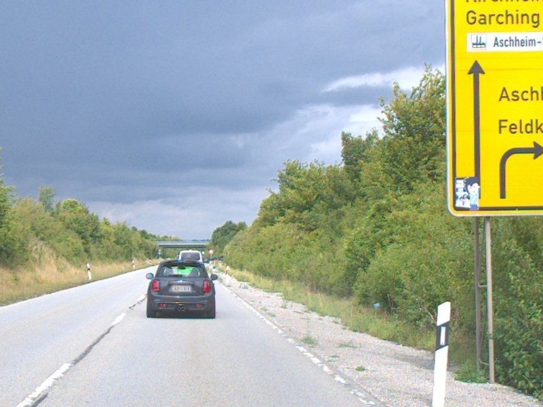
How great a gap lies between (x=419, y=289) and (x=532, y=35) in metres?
9.95

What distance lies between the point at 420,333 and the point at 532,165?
8601mm

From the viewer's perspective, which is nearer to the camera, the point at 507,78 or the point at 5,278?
the point at 507,78

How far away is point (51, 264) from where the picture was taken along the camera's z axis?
68.6 metres

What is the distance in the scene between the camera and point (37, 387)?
10.6 metres

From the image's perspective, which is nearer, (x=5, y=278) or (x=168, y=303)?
(x=168, y=303)

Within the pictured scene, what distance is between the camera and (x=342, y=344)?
700 inches

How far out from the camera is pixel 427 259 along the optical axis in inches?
871

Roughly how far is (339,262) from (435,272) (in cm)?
1728

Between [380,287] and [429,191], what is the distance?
8942 mm

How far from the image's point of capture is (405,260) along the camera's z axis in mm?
25028

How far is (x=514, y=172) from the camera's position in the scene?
41.5 ft

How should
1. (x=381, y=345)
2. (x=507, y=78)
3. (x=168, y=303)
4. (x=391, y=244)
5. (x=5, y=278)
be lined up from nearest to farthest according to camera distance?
1. (x=507, y=78)
2. (x=381, y=345)
3. (x=168, y=303)
4. (x=391, y=244)
5. (x=5, y=278)

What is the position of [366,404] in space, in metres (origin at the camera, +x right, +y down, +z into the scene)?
(0.99, 1.99, 9.88)

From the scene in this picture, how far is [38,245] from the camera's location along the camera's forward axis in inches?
2816

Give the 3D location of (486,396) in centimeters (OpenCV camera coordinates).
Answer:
(263, 225, 1177)

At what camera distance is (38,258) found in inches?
2511

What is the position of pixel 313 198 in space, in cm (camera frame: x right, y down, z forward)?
(262, -29, 6010)

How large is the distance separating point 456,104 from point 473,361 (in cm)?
432

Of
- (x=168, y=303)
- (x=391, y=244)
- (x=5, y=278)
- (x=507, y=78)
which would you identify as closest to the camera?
(x=507, y=78)

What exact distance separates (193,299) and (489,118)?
11361 mm

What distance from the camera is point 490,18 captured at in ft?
41.7

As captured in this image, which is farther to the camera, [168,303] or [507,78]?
[168,303]
